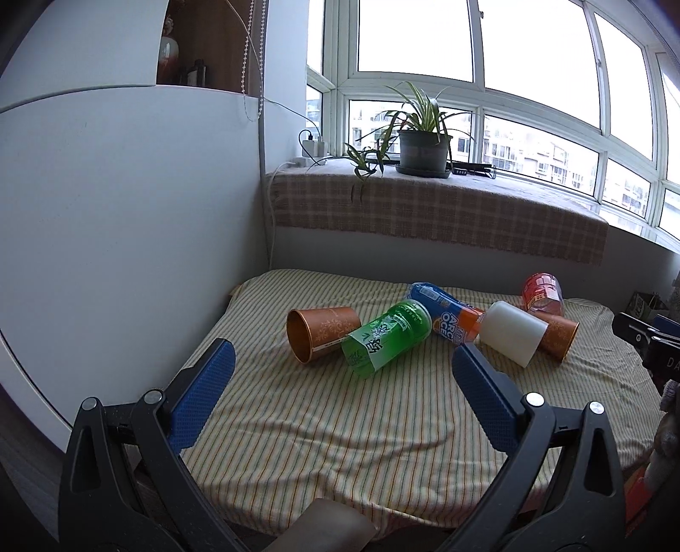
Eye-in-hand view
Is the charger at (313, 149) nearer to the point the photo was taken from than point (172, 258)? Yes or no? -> No.
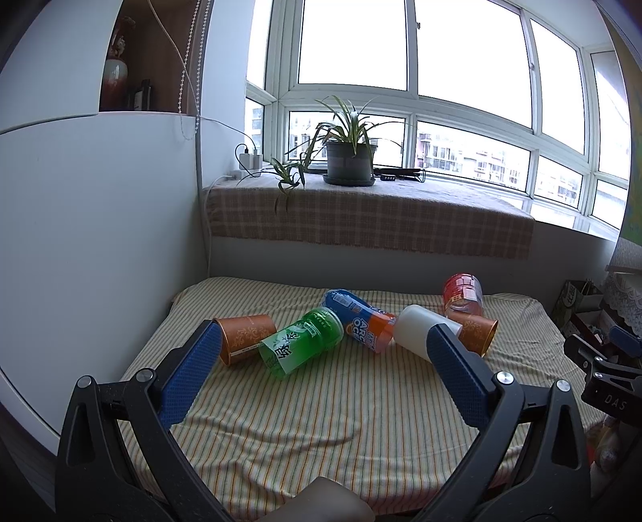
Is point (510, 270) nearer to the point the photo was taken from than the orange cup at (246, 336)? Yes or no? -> No.
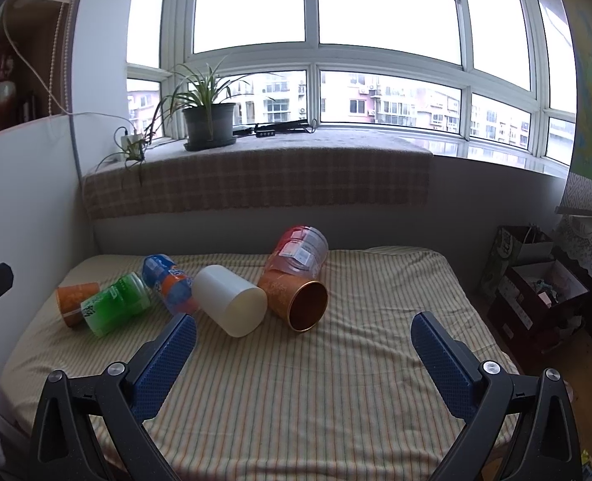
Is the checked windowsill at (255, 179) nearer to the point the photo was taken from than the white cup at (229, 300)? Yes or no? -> No.
